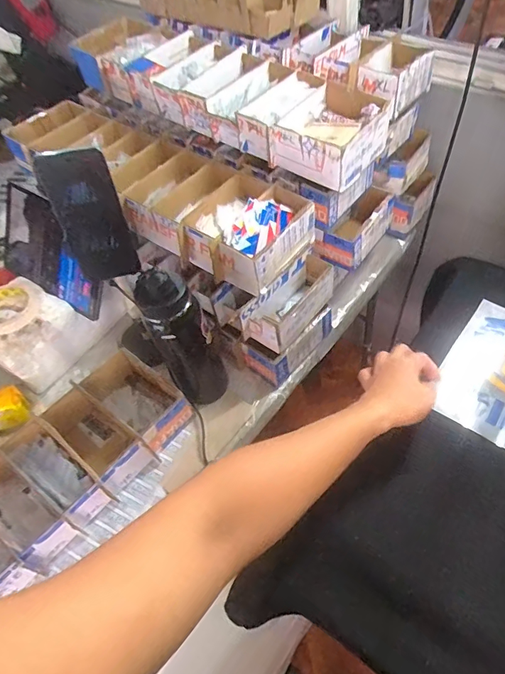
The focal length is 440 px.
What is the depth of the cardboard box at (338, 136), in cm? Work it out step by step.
Opposite edges: (280, 120), (377, 158)
Physical size ≈ 17.4 cm
Size in the image = √((377 - 280)² + (158 - 120)²) = 104 px
Distance = focal length × physical size / size in the image = 440 × 17.4 / 104 = 73.6 cm
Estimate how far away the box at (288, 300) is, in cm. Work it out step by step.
Opposite edges: (245, 339), (324, 260)
Physical size ≈ 18.4 cm
Size in the image = √((324 - 245)² + (339 - 260)²) = 112 px
Distance = focal length × physical size / size in the image = 440 × 18.4 / 112 = 72.3 cm
